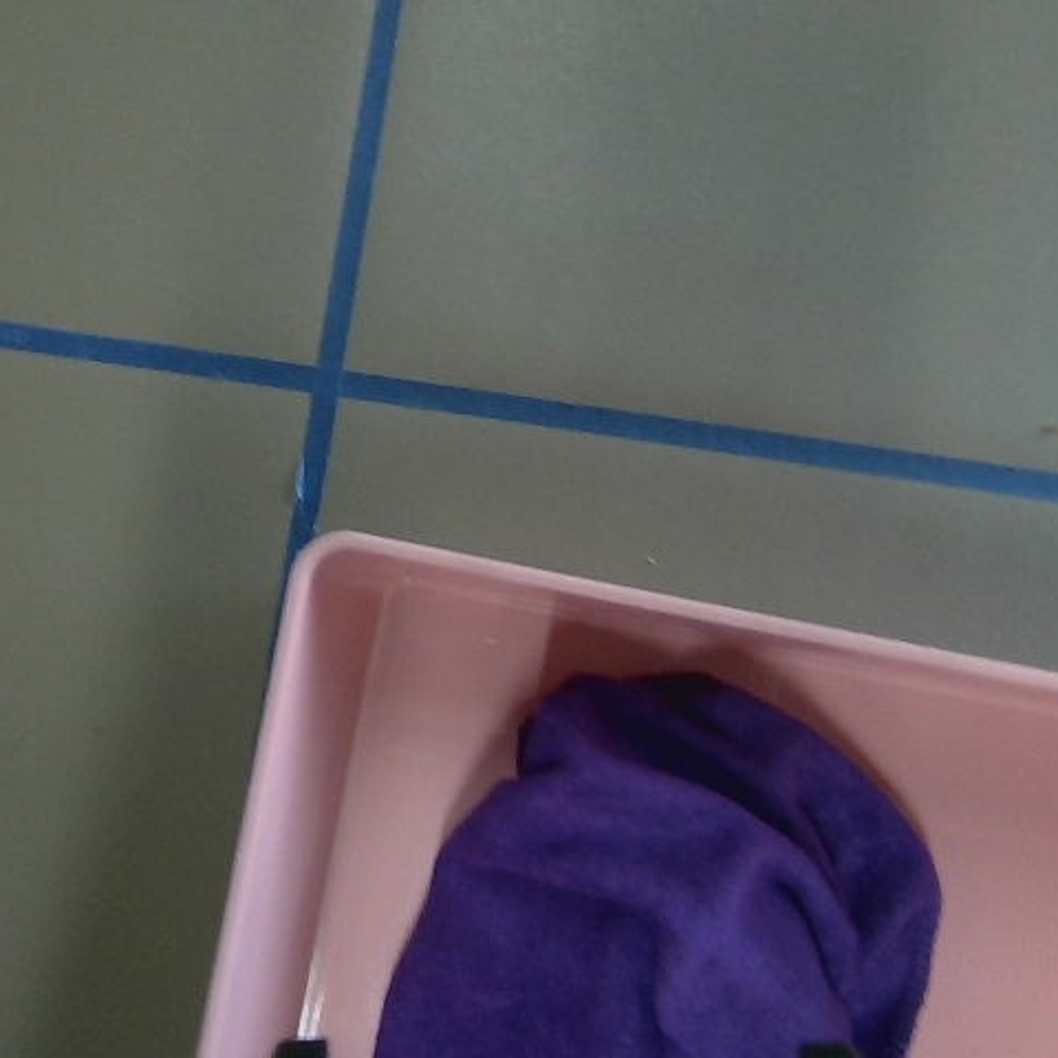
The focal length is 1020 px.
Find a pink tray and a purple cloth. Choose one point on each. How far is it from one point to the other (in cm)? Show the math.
Pink tray: pixel (430, 664), depth ~ 36.5 cm
Purple cloth: pixel (693, 884), depth ~ 30.9 cm
Offset in the image plane ~ 10.1 cm
Depth offset = 36.5 - 30.9 = 5.6 cm
Total distance = sqrt(offset in the image plane**2 + depth offset**2) = sqrt(10.1**2 + 5.6**2) = 11.5 cm
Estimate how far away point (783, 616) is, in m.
0.367
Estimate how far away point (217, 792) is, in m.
0.372
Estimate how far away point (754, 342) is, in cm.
37.3
